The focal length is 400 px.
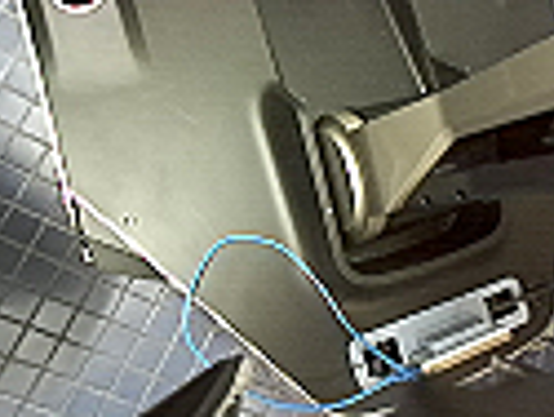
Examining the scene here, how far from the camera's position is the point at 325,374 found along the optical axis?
1.249ft

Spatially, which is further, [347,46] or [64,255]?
[64,255]

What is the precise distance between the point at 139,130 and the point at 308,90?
192 mm

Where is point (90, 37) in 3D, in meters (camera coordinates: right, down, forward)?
(-0.176, -0.162, 0.387)

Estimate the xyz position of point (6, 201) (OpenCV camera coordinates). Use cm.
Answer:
(-41.4, -1.0, 62.3)

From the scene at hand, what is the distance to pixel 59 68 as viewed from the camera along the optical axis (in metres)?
0.378

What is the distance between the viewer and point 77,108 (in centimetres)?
37.6

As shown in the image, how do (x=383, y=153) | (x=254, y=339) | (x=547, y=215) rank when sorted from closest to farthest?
(x=383, y=153) → (x=254, y=339) → (x=547, y=215)

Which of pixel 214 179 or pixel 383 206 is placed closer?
pixel 383 206

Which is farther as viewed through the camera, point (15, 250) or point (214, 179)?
point (15, 250)

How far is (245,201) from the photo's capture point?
393 millimetres

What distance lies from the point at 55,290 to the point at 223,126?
0.429 metres

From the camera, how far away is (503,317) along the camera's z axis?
0.430 meters

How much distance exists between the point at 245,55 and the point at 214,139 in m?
0.098

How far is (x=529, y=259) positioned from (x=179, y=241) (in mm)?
397

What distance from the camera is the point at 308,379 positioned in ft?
1.235

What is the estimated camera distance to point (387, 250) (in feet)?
1.502

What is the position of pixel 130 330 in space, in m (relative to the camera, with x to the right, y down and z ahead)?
(-0.239, 0.200, 0.653)

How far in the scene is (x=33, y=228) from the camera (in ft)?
2.064

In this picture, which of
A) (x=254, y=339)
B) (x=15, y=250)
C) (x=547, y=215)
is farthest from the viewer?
(x=15, y=250)

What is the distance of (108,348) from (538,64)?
0.673 meters

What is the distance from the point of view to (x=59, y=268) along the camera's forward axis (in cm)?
63.4

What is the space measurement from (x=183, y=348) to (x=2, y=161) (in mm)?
408
